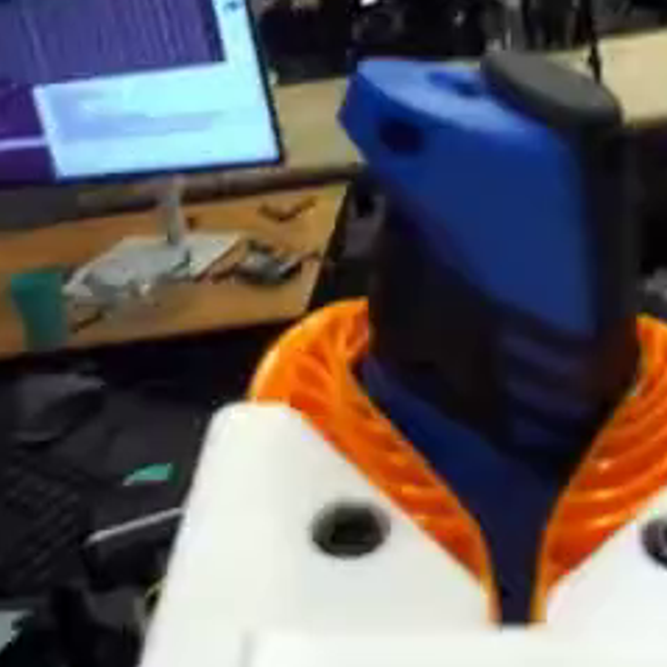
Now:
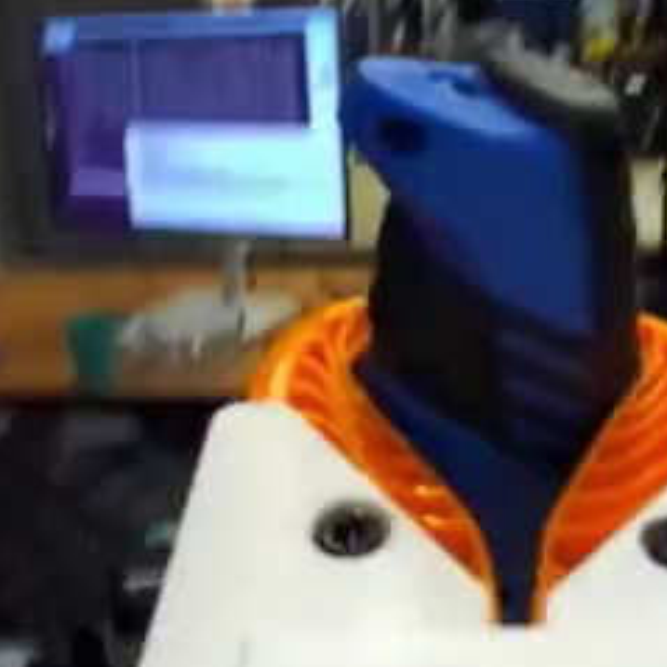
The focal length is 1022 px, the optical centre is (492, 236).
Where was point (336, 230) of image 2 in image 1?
[269, 154]
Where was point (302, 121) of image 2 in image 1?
[217, 57]
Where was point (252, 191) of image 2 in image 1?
[176, 129]
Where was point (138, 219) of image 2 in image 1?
[61, 172]
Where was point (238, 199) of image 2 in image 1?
[162, 140]
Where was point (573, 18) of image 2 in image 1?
out of view
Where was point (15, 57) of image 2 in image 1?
out of view
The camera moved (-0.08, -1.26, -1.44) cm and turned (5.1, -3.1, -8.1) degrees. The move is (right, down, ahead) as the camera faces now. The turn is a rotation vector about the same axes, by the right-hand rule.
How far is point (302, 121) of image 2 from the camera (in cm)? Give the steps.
In image 1: (217, 57)
Lens distortion: small
Without the rotation = (217, 57) rotated by (-5.1, 3.1, 8.1) degrees = (299, 119)
Parallax in x = 299 - 302 = -3 px, too small to triangulate
Depth: about 164.5 cm
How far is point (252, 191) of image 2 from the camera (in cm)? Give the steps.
In image 1: (176, 129)
Lens distortion: small
Without the rotation = (176, 129) rotated by (-5.1, 3.1, 8.1) degrees = (249, 182)
Parallax in y = 182 - 191 = -9 px, too small to triangulate
Depth: about 169.8 cm
